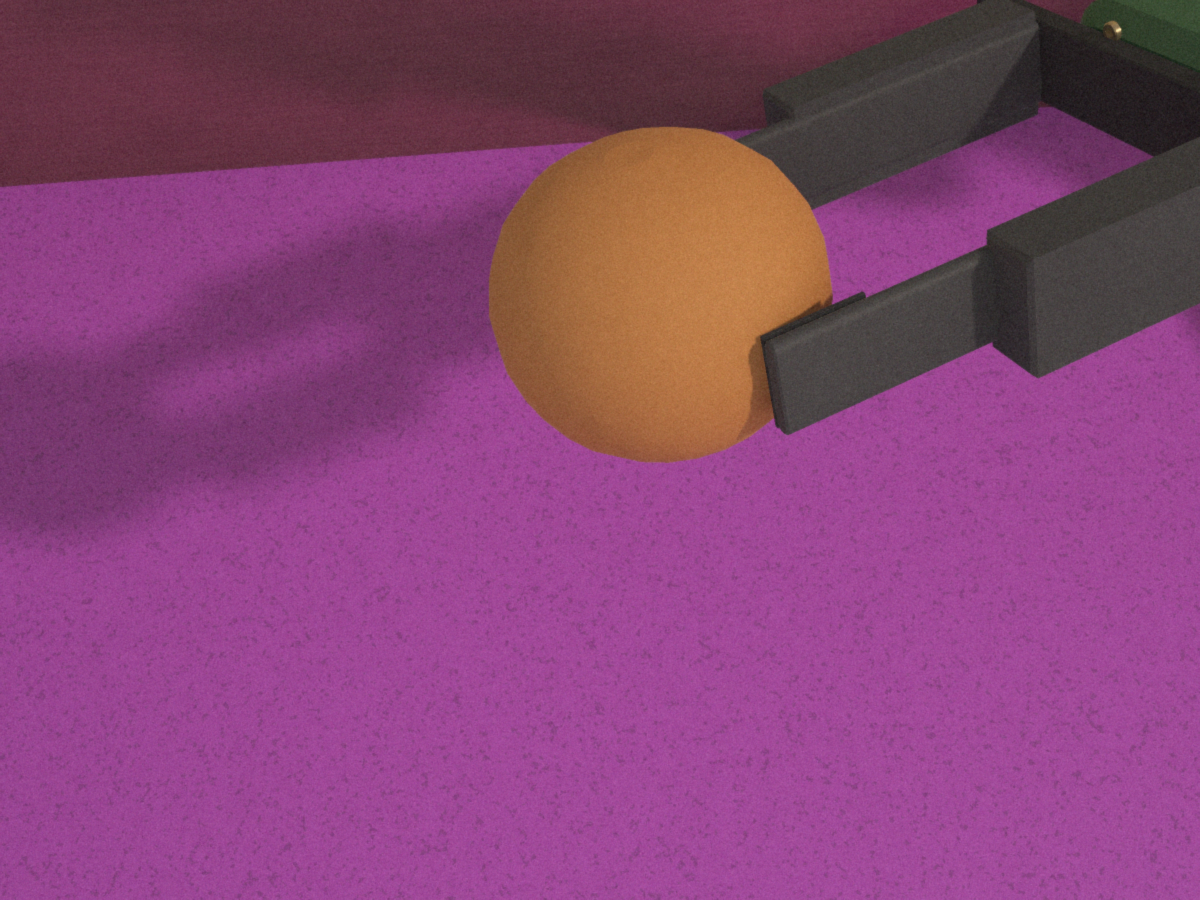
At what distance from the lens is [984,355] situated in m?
0.60

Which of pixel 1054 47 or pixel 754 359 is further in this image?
pixel 1054 47

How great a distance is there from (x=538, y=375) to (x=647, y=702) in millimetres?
259

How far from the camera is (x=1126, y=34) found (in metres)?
0.34

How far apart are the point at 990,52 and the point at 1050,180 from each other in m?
0.30

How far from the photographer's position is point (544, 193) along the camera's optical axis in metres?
0.29

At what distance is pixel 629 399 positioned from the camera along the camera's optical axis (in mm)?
282

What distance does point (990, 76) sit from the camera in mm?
361

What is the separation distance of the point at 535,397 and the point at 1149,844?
31.7 centimetres

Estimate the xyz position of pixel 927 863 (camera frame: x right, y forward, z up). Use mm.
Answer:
(109, 497, -138)

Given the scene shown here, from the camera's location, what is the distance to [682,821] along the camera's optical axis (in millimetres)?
505

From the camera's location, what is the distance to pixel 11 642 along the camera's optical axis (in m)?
0.54

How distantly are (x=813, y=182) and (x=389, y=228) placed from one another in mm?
310

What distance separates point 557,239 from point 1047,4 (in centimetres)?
40.3

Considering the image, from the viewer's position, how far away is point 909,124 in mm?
358

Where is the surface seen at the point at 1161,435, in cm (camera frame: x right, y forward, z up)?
(21.8, 57.8, 0.6)

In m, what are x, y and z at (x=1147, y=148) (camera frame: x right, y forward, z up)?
(0.125, 0.341, 0.069)

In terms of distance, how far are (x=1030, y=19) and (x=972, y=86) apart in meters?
0.02

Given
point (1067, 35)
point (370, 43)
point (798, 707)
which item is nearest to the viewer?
point (1067, 35)

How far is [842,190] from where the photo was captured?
0.36m

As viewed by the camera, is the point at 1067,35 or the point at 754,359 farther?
the point at 1067,35

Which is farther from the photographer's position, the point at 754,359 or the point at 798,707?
the point at 798,707

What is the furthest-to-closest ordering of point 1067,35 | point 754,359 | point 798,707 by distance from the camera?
point 798,707 > point 1067,35 > point 754,359
